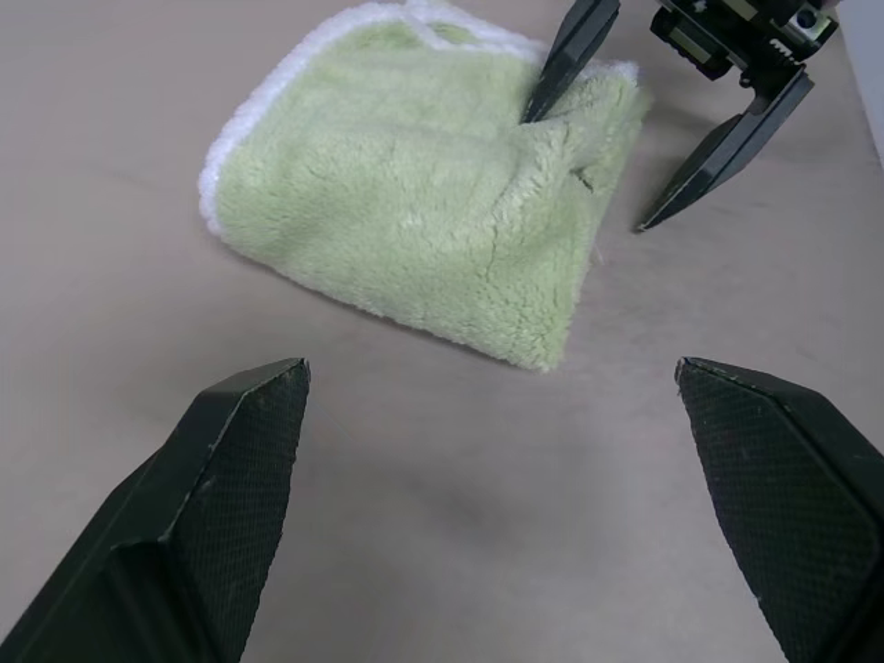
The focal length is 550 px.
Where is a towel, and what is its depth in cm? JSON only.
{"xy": [415, 207], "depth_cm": 15.6}
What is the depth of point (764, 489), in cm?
7.5
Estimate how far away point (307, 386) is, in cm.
10.5
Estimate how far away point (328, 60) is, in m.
0.20
